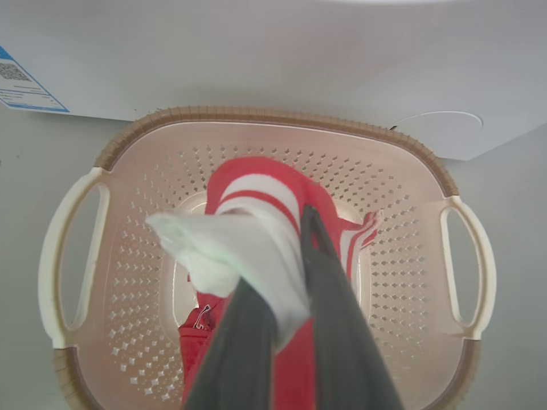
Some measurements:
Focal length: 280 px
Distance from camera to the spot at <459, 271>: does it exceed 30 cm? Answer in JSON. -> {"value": true}
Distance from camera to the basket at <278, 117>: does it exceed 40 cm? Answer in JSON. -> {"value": false}
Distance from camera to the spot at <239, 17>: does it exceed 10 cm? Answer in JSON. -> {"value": true}
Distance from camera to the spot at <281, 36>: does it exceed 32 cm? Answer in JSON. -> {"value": false}
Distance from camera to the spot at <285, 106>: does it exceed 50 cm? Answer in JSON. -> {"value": false}
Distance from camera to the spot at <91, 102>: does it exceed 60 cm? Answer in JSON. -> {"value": false}
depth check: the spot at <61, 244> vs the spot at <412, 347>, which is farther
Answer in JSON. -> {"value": "spot at <412, 347>"}
